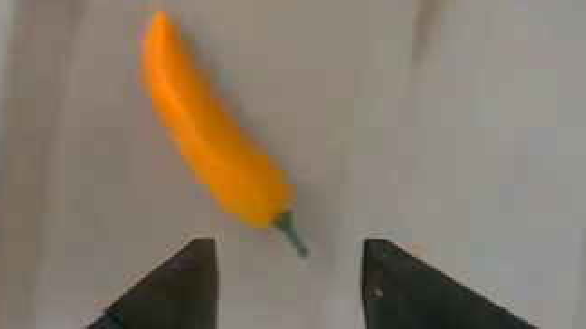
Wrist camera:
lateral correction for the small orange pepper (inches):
left 0.5
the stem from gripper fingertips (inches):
1.5
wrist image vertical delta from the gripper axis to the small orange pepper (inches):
up 0.3
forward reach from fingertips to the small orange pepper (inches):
1.2
